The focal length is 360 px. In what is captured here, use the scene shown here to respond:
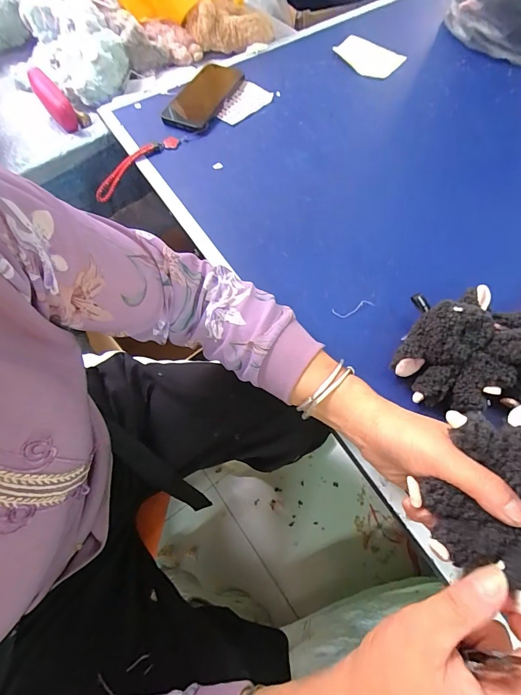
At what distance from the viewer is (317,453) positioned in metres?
0.872

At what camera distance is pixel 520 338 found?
0.335 m

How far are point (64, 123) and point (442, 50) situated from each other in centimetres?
68.9

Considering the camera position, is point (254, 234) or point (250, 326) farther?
point (254, 234)

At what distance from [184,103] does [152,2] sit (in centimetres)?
17.2

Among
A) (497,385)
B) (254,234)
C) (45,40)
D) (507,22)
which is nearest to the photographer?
(497,385)

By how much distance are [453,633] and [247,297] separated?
29.4cm

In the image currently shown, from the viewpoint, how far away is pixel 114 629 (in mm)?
387

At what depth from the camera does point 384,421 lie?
0.290 meters

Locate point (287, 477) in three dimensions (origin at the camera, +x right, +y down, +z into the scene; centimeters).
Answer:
(6.3, 30.9, 85.1)

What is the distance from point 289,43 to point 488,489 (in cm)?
79.2

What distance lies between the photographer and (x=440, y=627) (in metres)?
0.205

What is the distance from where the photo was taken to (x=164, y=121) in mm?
567

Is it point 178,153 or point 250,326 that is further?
point 178,153

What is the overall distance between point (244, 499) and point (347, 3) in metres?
1.500

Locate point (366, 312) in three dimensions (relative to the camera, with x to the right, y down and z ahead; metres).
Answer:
(0.125, -0.041, 0.424)

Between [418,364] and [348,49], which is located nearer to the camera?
[418,364]

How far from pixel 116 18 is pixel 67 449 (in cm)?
74.3

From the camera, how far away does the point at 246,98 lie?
1.965 feet

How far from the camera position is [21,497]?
263mm

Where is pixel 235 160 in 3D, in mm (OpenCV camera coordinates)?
(-38, -283, 544)

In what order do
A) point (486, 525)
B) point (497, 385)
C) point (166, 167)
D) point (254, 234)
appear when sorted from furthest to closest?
point (166, 167) > point (254, 234) > point (497, 385) > point (486, 525)

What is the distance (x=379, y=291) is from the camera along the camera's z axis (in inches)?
17.14
